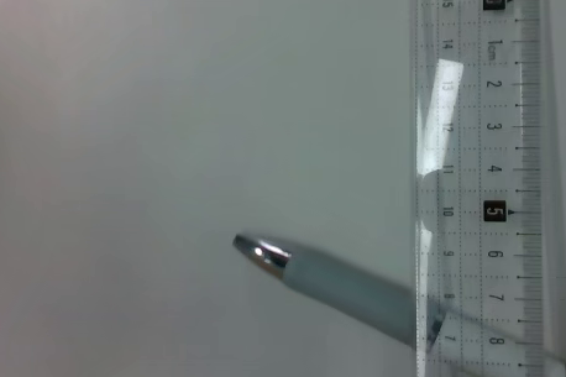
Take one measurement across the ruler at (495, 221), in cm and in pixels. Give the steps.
Physical size ≈ 3.0 cm
Edge pixels: (416, 222), (540, 221)
Size in pixels = √((540 − 416)² + (222 − 221)²) = 124 px
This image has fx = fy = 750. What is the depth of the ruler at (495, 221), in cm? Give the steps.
Distance from the camera = focal length × physical size / size in pixels = 750 × 3.0 / 124 = 18.1 cm
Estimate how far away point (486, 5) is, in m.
0.185
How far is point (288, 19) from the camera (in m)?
0.199
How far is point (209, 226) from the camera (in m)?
0.207
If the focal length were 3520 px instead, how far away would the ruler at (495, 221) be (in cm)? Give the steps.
Distance from the camera = focal length × physical size / size in pixels = 3520 × 3.0 / 124 = 85.2 cm
